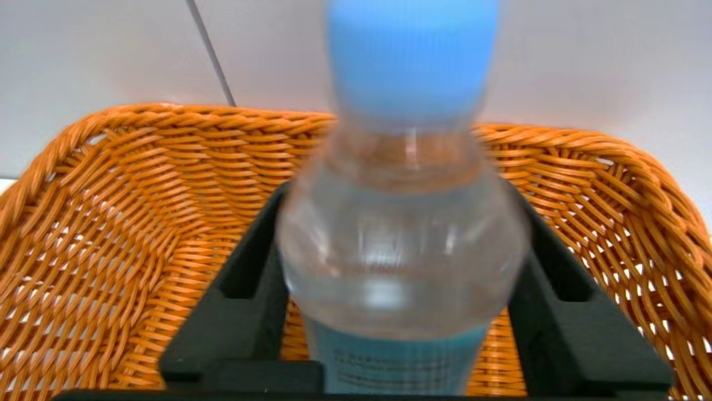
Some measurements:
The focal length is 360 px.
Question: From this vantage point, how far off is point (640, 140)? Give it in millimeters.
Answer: 179 millimeters

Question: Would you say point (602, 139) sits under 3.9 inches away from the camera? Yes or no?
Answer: no

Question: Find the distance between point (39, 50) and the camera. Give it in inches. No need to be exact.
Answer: 7 inches

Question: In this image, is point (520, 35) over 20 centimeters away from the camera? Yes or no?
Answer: no

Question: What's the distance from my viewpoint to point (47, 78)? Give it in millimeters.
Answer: 194 millimeters

